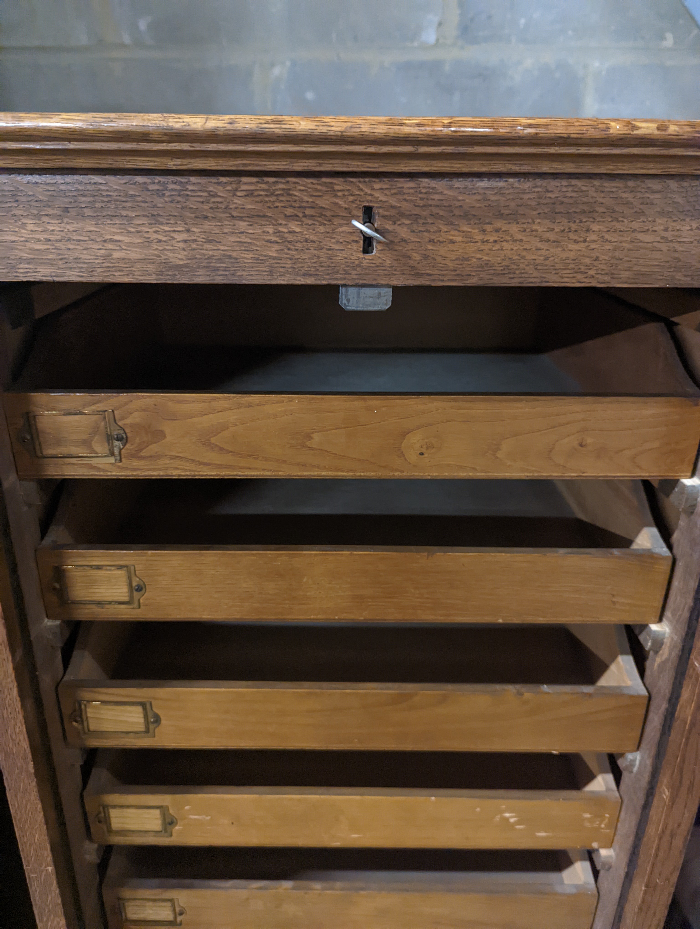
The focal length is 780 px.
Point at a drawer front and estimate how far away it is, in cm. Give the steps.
Pixel: (358, 583)
Edges: (42, 583), (665, 588)
Apparent size = sqrt((665 - 42)**2 + (588 - 583)**2) = 623 px
True size ~ 39.7 cm
Distance = focal length * true size / apparent size = 780 * 39.7 / 623 = 49.7 cm
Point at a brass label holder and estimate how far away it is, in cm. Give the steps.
Pixel: (106, 424)
Edges: (17, 434), (126, 437)
Apparent size = sqrt((126 - 17)**2 + (437 - 434)**2) = 109 px
True size ~ 6.4 cm
Distance = focal length * true size / apparent size = 780 * 6.4 / 109 = 45.8 cm
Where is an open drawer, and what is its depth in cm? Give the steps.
Pixel: (353, 554)
Edges: (37, 554), (669, 554)
Apparent size = 669 - 37 = 632 px
True size ~ 40.8 cm
Distance = focal length * true size / apparent size = 780 * 40.8 / 632 = 50.4 cm
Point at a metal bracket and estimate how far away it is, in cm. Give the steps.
Pixel: (72, 438)
Edges: (18, 432), (126, 437)
Apparent size = sqrt((126 - 18)**2 + (437 - 432)**2) = 108 px
True size ~ 6.4 cm
Distance = focal length * true size / apparent size = 780 * 6.4 / 108 = 46.2 cm
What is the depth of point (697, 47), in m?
0.668
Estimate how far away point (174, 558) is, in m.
0.489
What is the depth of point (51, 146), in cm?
38.5
